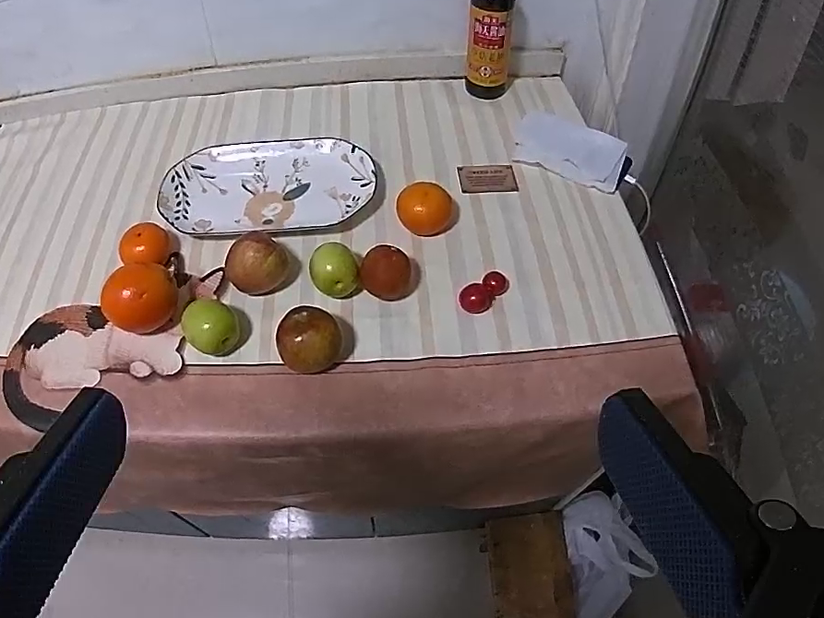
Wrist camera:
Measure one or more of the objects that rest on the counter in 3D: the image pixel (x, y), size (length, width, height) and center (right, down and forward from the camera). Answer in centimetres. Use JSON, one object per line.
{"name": "reddish brown apple", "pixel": [309, 339], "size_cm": [6.0, 5.2, 5.6], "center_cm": [-9.9, 3.8, 55.2]}
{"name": "green apple", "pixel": [211, 326], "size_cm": [5.3, 4.2, 4.7], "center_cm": [-20.3, 2.9, 56.0]}
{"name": "orange fruit", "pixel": [141, 298], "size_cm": [8.5, 5.3, 6.7], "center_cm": [-28.3, 0.4, 56.2]}
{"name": "reddish brown apple", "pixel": [386, 271], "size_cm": [4.8, 4.1, 4.8], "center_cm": [-2.8, -3.2, 60.4]}
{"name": "reddish brown apple", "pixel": [256, 264], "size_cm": [6.1, 4.4, 6.1], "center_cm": [-16.2, -3.8, 59.6]}
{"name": "green apple", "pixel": [333, 267], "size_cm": [4.8, 4.4, 4.8], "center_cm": [-8.2, -3.3, 60.3]}
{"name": "orange fruit", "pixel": [423, 207], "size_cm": [6.0, 4.6, 4.6], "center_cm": [1.3, -10.9, 65.6]}

